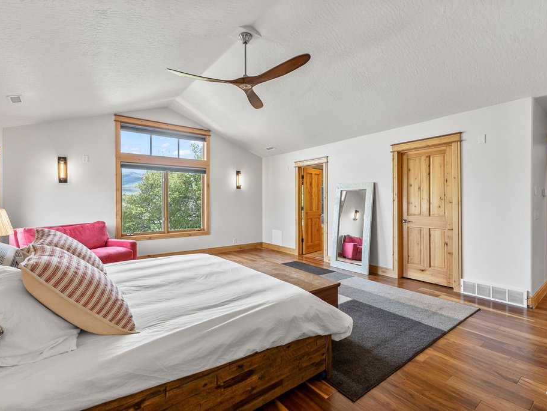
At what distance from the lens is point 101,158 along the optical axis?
4.97 metres

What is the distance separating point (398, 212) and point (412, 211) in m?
0.19

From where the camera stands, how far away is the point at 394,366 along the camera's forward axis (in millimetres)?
2063

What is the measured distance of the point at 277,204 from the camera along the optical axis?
22.2 feet

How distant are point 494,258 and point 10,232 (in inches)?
214

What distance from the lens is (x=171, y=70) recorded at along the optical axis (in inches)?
104

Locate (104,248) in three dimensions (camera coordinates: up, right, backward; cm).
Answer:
(-66, -262, -418)

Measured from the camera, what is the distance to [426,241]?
4.21 meters

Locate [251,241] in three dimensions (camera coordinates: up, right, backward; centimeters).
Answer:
(-91, -57, -703)

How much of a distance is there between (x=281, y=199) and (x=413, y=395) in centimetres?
510

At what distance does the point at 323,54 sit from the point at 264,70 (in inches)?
34.1

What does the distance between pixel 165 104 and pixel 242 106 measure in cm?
177

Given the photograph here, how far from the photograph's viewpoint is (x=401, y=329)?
2641mm

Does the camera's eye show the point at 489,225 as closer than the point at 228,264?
No

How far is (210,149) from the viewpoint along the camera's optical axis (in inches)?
247

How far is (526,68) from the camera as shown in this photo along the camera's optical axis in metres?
2.84

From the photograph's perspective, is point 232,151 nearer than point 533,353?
No

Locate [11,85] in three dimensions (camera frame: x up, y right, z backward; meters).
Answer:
(1.27, -2.77, -2.84)

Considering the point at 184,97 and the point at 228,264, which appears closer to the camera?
the point at 228,264

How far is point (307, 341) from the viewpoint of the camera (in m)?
1.72

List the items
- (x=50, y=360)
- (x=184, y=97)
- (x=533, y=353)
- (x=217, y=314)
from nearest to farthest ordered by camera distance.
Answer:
(x=50, y=360), (x=217, y=314), (x=533, y=353), (x=184, y=97)

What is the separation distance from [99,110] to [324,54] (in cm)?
382

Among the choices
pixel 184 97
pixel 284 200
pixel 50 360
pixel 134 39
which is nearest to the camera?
pixel 50 360
